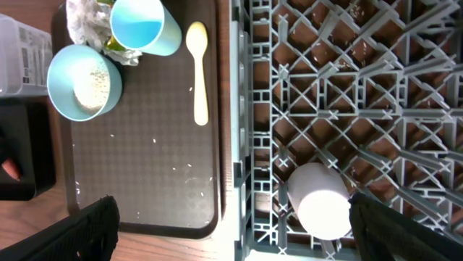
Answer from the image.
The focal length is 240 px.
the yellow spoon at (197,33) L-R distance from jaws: 52 mm to the left
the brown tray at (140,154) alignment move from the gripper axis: 155 mm to the left, 138 mm down
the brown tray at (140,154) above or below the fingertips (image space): above
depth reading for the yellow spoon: 360 mm
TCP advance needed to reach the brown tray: 278 mm
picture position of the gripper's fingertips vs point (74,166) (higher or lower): lower
